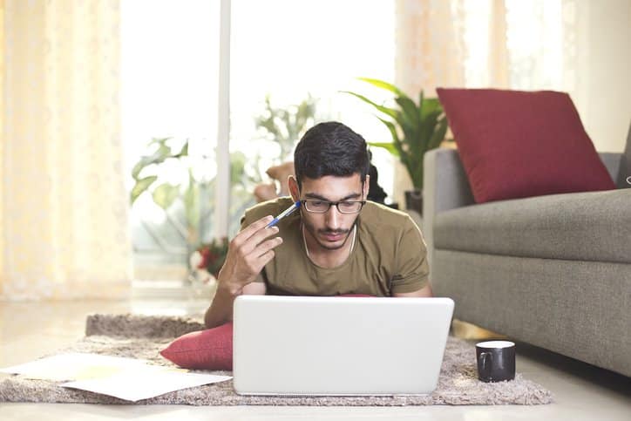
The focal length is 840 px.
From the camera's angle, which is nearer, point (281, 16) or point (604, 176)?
point (604, 176)

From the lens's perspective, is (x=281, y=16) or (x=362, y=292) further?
(x=281, y=16)

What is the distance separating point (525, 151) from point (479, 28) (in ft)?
6.44

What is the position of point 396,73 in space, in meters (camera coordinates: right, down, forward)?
(0.47, -0.79, 4.82)

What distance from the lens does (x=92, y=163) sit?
4750 millimetres

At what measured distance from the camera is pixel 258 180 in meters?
4.98

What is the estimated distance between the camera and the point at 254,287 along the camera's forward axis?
216 cm

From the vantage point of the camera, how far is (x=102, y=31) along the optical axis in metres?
4.76

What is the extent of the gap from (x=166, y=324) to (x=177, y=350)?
0.74m

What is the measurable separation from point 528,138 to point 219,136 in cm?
233

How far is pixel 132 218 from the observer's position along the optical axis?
498cm

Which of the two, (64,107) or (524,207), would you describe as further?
(64,107)

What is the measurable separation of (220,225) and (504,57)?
6.20ft

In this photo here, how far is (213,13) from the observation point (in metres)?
5.01

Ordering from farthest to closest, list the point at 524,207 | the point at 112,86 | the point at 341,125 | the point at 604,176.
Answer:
the point at 112,86
the point at 604,176
the point at 524,207
the point at 341,125

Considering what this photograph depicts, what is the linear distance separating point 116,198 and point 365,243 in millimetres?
2864

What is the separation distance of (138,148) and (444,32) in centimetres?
190

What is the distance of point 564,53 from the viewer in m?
4.55

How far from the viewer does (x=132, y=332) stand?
114 inches

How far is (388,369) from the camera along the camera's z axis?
176cm

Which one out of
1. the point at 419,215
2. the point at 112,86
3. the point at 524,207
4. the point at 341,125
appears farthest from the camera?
the point at 112,86

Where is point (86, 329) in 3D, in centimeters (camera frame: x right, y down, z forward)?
(-79, 41, 290)

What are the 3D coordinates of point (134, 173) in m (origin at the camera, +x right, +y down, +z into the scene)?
(-1.06, -0.22, 4.94)
